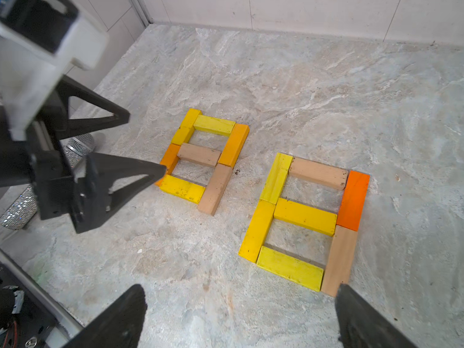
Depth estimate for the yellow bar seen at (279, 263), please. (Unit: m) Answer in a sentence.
The distance between the lens and the yellow bar seen at (279, 263) is 0.301 m.

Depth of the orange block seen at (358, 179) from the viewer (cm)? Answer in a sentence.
Looking through the camera, the orange block seen at (358, 179) is about 32.7 cm away.

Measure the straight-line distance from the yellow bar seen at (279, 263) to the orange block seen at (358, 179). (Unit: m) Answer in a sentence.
distance from the yellow bar seen at (279, 263) to the orange block seen at (358, 179) is roughly 0.177 m

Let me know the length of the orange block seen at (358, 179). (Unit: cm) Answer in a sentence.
The maximum extent of the orange block seen at (358, 179) is roughly 8.9 cm.

